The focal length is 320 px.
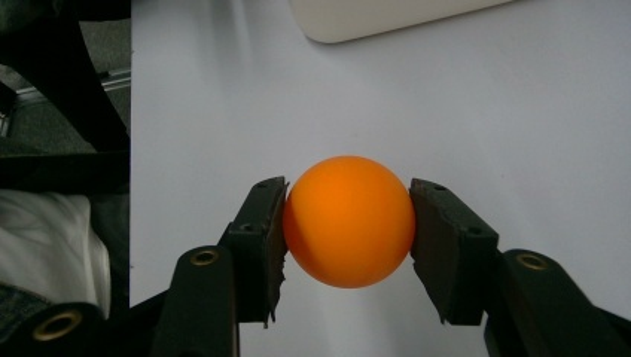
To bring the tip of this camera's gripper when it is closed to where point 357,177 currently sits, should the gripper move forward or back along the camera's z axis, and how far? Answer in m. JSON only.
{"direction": "back", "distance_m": 0.025}

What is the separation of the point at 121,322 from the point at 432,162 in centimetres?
20.9

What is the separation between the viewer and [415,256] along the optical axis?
3.64 inches

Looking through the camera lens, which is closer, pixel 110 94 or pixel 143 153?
pixel 143 153

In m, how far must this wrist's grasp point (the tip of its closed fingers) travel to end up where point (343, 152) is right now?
0.13

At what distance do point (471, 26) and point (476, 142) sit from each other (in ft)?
0.39

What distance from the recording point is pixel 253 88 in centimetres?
27.0

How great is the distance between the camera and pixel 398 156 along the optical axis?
0.761ft

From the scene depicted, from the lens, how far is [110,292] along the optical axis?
0.31 m

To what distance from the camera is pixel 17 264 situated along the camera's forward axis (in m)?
0.27

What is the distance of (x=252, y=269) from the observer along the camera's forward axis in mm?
72

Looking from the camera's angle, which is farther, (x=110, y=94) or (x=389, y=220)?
(x=110, y=94)

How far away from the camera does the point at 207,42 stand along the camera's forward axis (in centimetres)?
29.8

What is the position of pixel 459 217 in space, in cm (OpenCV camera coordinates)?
(3.4, 0.9, 7.5)

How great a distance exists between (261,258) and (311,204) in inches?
0.85

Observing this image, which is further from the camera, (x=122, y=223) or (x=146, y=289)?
(x=122, y=223)

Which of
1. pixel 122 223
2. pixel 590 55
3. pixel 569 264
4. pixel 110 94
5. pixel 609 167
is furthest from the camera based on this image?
pixel 110 94

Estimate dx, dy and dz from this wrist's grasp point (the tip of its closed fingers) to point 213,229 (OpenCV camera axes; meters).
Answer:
(-0.078, 0.029, 0.108)

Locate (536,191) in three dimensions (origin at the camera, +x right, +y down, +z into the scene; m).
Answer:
(0.146, 0.009, 0.212)

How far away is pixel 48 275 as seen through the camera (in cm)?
28.2

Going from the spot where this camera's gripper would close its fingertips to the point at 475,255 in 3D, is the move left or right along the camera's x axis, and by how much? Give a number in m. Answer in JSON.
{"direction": "right", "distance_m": 0.026}

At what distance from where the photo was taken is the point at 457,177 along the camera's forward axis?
0.726 ft

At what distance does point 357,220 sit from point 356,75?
0.21m

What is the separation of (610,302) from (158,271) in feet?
0.89

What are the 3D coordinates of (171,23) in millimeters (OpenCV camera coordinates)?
(-139, -151, 313)

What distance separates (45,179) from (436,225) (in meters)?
0.43

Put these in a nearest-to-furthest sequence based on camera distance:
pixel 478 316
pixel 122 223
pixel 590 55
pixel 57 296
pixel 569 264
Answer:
pixel 478 316 → pixel 569 264 → pixel 590 55 → pixel 57 296 → pixel 122 223
